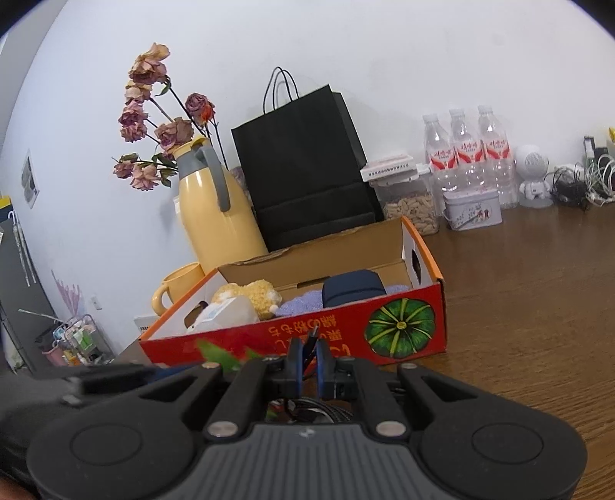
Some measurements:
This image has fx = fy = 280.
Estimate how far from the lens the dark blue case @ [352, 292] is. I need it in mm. Approximately 295 mm.
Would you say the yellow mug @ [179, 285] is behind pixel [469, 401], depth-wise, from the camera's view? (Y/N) Y.
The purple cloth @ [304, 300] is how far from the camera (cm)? I'd say 37.2 cm.
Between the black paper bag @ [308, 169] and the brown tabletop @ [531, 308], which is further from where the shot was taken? The black paper bag lies farther out.
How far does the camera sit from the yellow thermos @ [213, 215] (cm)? Around 49.1 cm.
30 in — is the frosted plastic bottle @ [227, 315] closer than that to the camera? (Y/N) Y.
